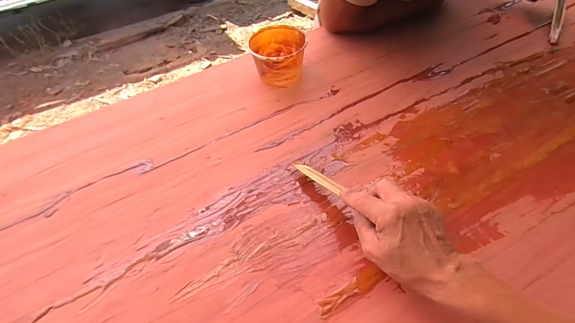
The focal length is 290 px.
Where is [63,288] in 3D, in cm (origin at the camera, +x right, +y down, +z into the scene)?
(-28.8, 16.4, 37.3)

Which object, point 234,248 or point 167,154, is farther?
point 167,154

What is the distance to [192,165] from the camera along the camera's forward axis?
484 mm

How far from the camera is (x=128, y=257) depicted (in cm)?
39.7

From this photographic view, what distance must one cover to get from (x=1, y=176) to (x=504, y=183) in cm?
81.4

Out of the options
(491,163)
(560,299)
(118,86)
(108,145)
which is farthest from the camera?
(118,86)

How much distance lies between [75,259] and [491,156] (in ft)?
2.077

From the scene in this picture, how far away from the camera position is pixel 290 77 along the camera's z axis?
0.578 metres

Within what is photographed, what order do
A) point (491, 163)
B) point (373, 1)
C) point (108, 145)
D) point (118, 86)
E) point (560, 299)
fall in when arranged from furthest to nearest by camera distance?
point (118, 86) → point (373, 1) → point (108, 145) → point (491, 163) → point (560, 299)

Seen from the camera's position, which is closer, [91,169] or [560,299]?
[560,299]

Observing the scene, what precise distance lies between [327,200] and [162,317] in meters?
0.261

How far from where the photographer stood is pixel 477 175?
1.455ft

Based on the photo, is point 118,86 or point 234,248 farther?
point 118,86

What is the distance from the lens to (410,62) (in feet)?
2.055

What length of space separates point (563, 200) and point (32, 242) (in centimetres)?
76.1

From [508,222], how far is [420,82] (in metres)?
0.311

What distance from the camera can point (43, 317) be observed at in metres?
0.355

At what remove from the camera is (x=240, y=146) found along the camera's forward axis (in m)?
0.509

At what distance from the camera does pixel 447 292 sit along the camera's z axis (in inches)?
10.90

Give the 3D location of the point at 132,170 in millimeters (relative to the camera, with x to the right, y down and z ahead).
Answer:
(-261, 16, 489)

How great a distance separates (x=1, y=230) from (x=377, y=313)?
546 millimetres

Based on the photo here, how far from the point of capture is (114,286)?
14.79 inches

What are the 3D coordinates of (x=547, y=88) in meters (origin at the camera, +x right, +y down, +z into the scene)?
(0.494, -0.139, 0.551)
